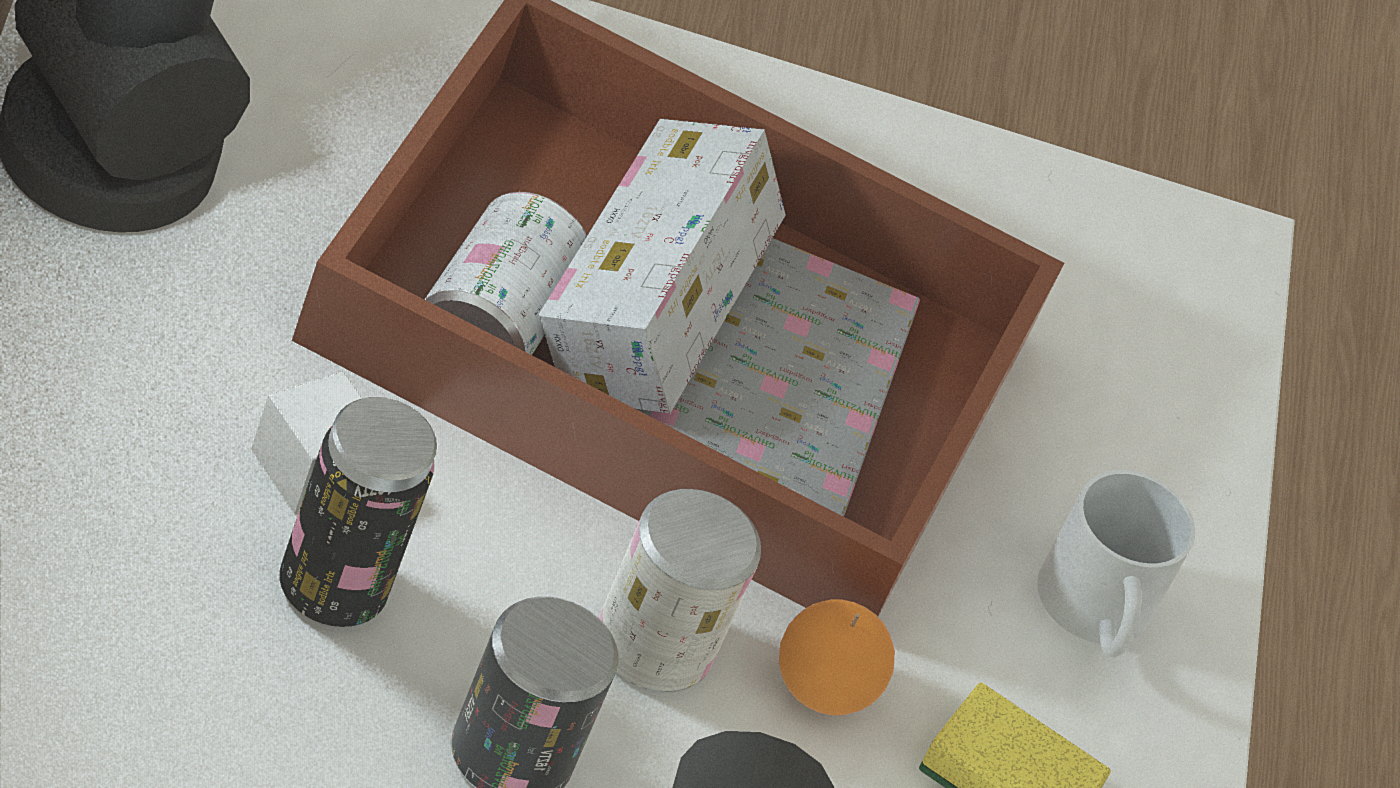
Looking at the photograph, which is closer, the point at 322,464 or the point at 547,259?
the point at 322,464

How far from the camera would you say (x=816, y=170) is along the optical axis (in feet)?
10.01

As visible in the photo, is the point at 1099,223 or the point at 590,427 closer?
the point at 590,427

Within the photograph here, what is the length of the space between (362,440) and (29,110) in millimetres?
389

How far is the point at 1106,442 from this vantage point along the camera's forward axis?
3.05 m

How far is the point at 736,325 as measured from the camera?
9.829 feet

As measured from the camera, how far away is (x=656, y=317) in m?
2.88

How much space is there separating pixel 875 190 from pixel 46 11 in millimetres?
548

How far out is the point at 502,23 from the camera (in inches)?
119.53

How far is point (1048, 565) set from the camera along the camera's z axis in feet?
9.63

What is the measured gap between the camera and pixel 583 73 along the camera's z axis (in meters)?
3.08

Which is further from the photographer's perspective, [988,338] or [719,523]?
[988,338]

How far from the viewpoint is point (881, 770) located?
282.2 cm

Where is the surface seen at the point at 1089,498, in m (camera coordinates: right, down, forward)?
(0.242, 0.065, 2.930)

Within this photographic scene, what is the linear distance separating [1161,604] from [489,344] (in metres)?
0.46

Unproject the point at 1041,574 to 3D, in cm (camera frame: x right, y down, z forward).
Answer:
(21.4, 11.3, 294.8)

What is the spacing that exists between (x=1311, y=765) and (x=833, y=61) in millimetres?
795
